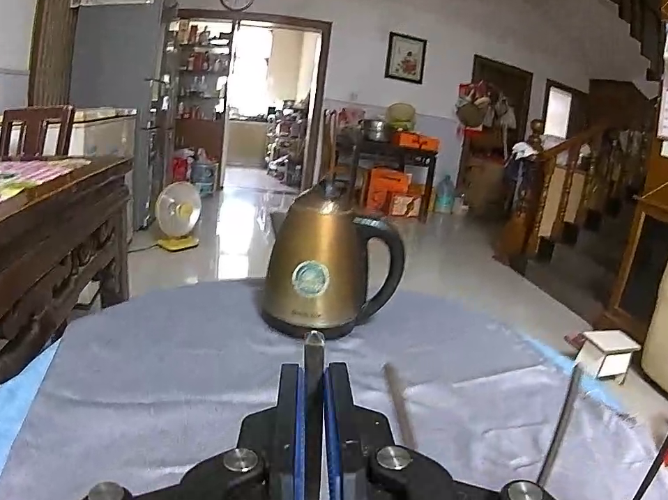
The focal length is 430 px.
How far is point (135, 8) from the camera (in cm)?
235.7
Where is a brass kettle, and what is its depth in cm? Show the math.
Pixel: (316, 282)
Edges: (279, 330), (367, 216)
Span in the image = √((367 - 279)² + (330 - 216)²) = 144 px
True span ≈ 21.9 cm
Distance = focal length · true span / span in the image = 430 · 21.9 / 144 = 65.4 cm
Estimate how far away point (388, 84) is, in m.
4.512
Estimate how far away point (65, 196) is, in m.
0.583
